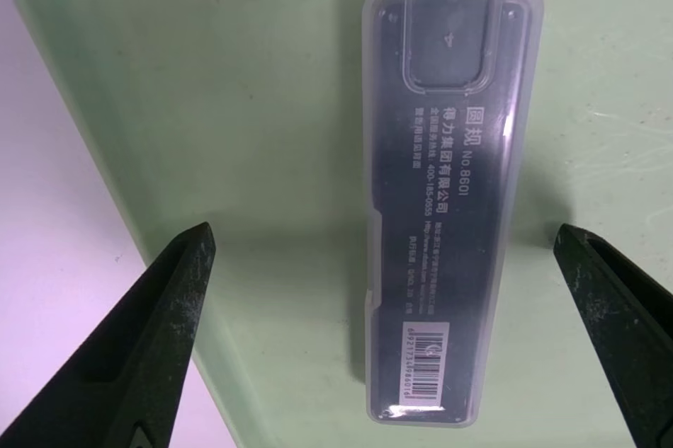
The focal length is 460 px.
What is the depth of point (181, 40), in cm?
11.1
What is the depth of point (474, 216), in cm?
11.1
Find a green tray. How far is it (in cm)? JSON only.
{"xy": [210, 87], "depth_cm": 11.6}
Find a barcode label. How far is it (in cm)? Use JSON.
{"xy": [423, 333], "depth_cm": 13.0}
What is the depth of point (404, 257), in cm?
11.9
